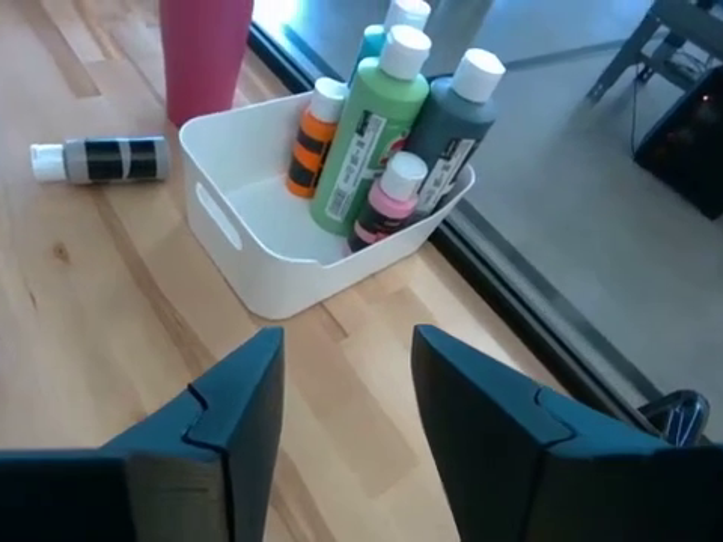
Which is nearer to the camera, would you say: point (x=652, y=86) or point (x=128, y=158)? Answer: Point (x=128, y=158).
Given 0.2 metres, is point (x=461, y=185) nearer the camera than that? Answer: No.
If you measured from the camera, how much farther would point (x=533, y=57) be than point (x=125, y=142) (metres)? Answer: 2.519 metres.
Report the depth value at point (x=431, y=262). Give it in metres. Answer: 0.432 metres.
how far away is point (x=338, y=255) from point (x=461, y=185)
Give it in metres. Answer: 0.109 metres.
